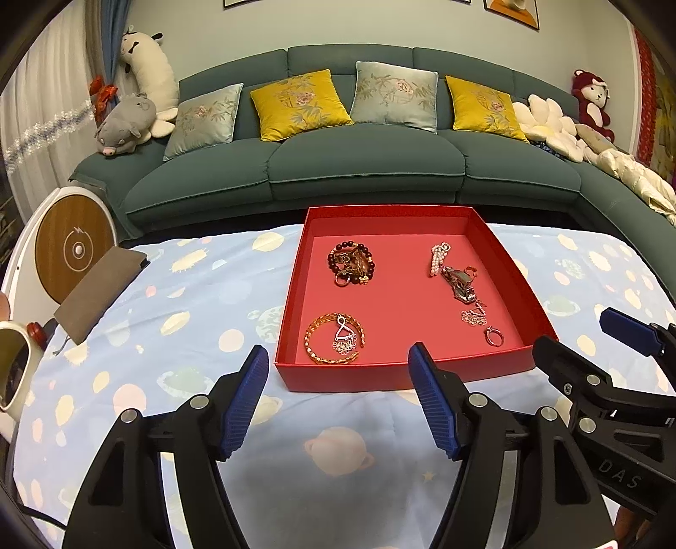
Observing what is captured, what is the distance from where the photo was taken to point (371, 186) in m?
0.849

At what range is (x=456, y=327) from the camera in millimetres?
251

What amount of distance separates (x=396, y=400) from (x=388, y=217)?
0.250 metres

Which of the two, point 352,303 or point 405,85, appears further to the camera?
point 405,85

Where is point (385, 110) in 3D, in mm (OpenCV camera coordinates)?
(215, -808, 1010)

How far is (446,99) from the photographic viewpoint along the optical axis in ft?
3.433

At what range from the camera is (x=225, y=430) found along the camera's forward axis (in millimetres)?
63

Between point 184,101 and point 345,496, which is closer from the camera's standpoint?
point 345,496

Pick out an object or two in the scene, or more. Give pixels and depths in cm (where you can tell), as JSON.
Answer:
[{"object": "silver ring", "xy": [493, 337]}, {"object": "silver pendant", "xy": [339, 338], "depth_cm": 24.9}, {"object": "teal sofa", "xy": [359, 165], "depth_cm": 80.8}, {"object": "dark bead bracelet", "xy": [351, 263]}, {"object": "brown pouch", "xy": [102, 287]}, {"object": "pearl bracelet", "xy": [438, 259]}]

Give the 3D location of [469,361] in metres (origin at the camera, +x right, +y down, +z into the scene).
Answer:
(0.098, 0.058, 0.174)

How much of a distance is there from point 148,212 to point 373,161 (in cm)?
92.0

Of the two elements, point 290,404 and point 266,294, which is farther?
point 266,294

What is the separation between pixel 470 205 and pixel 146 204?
1349 mm

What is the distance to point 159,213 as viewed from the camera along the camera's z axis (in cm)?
86.3

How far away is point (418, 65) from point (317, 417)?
165.2 cm

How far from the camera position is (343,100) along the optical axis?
1073mm

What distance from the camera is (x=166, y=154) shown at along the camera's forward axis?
1.020 metres

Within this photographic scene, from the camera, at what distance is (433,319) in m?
0.261
